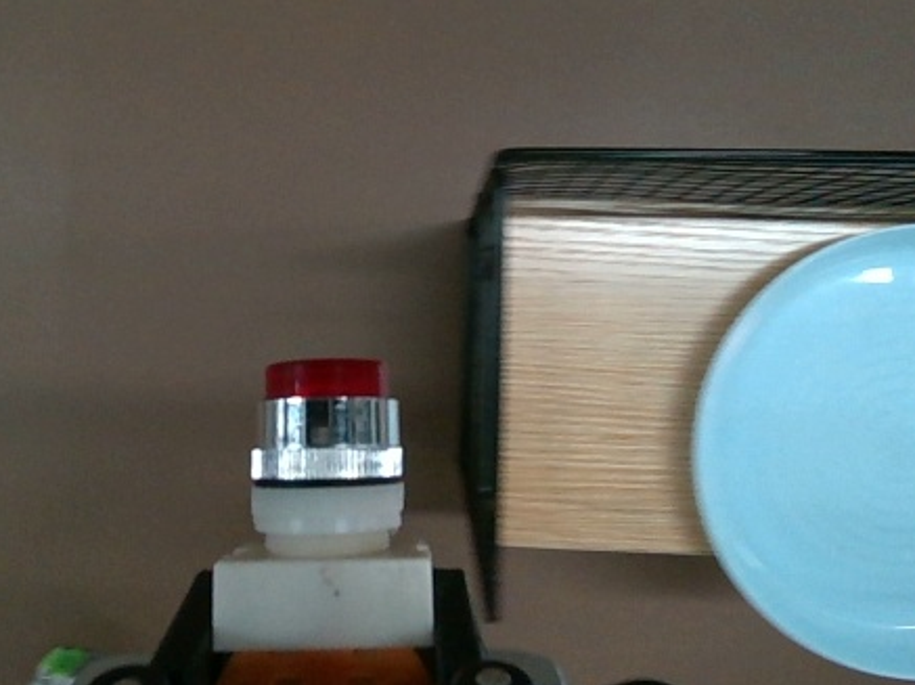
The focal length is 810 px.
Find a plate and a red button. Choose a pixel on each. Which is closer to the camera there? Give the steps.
Plate: at (872, 415), depth: about 34.2 cm
Red button: at (304, 378), depth: about 15.0 cm
Depths: 15.0 < 34.2
Closer to the camera: red button
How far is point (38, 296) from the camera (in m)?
0.53
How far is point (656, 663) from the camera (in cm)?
50.8
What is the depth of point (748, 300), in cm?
34.8
